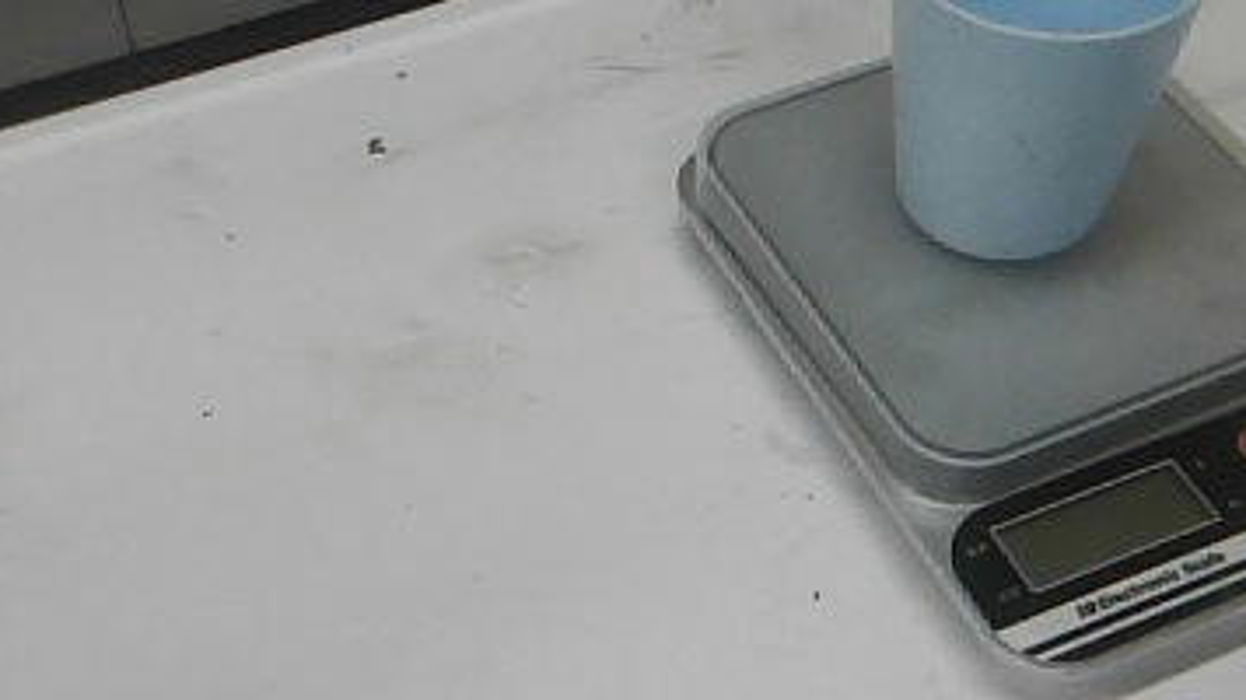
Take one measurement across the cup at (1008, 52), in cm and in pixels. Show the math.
True span ≈ 6.6 cm
Endpoints: (894, 52), (1177, 52)
Span in the image = 1177 - 894 = 283 px
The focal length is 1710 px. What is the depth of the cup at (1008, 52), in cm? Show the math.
Depth = focal length × true span / span in the image = 1710 × 6.6 / 283 = 39.9 cm
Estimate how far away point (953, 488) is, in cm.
42.2
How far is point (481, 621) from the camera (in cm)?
43.2
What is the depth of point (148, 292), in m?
0.503
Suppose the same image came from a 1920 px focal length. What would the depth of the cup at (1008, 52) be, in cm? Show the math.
Depth = focal length × true span / span in the image = 1920 × 6.6 / 283 = 44.8 cm
